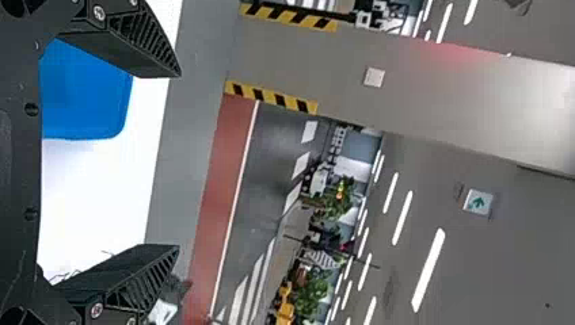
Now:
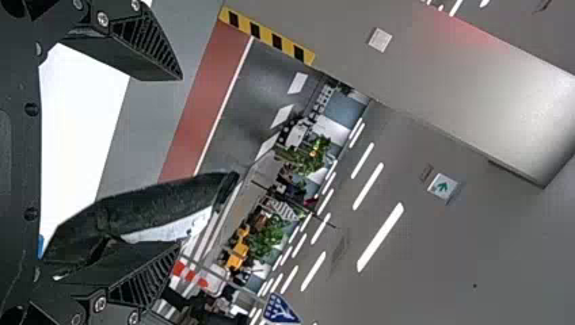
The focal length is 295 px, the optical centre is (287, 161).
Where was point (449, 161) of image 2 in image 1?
[478, 175]
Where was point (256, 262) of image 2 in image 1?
[306, 321]
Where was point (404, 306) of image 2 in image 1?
out of view
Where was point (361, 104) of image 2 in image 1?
[375, 137]
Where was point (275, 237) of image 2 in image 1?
[320, 290]
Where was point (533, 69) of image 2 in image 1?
[531, 71]
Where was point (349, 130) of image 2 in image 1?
[370, 165]
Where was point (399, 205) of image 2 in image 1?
[439, 231]
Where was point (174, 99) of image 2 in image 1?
[196, 171]
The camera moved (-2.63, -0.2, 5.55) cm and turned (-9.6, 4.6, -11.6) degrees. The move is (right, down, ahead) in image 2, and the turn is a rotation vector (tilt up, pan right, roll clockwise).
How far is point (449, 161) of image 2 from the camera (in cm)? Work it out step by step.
Match in image 1: (478, 175)
Lens distortion: small
Corrected for the turn = (478, 175) rotated by (9.6, -4.6, 11.6) degrees = (444, 160)
Shift in x = 444 - 449 = -5 px, too small to triangulate
Estimated depth ≈ 358.4 cm
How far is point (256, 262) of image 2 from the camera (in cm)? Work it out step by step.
Match in image 1: (306, 321)
Lens distortion: small
Corrected for the turn = (306, 321) rotated by (9.6, -4.6, 11.6) degrees = (256, 261)
Shift in y = 261 - 262 = -1 px, too small to triangulate
Estimated depth ≈ 1099.0 cm
